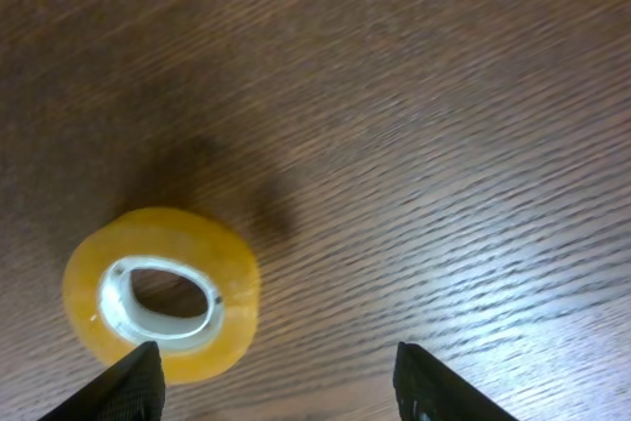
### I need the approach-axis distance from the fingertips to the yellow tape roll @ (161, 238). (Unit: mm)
26 mm

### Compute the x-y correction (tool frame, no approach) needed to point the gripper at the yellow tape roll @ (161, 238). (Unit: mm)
left by 34 mm; up by 20 mm

